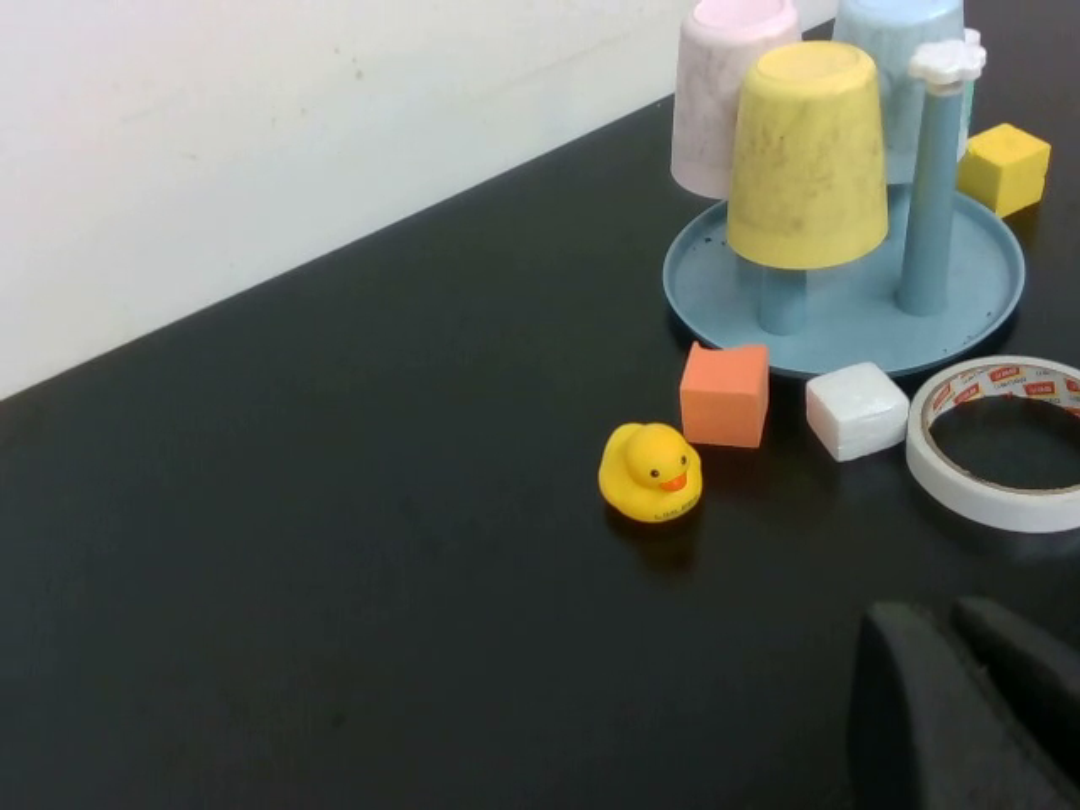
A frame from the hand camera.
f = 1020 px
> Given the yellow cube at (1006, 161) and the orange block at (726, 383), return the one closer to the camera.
The orange block
